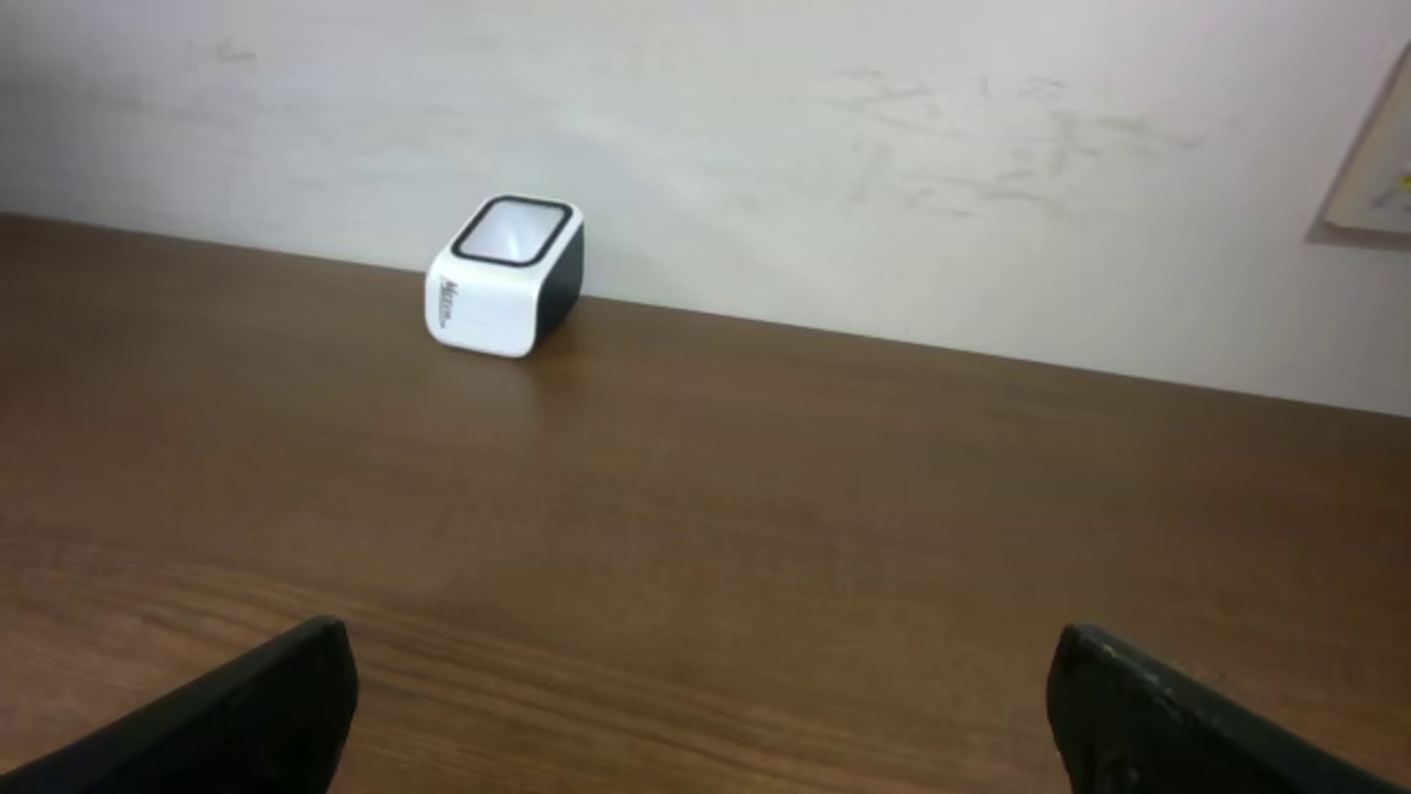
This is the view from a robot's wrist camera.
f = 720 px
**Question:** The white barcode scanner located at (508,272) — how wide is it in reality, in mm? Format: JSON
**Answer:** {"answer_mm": 122}

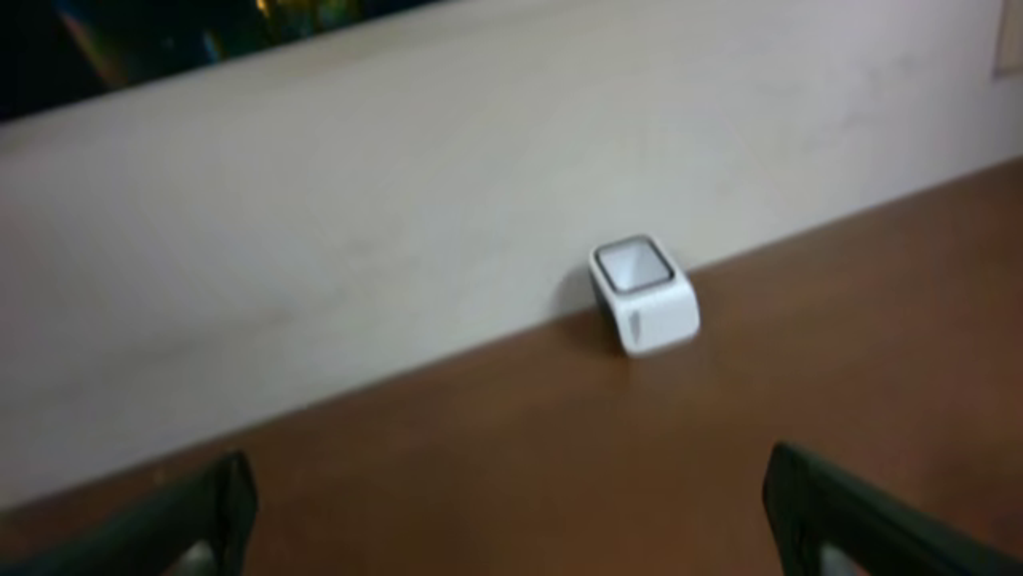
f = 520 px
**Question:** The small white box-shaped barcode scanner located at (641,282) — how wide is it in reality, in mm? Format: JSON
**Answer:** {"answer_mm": 95}

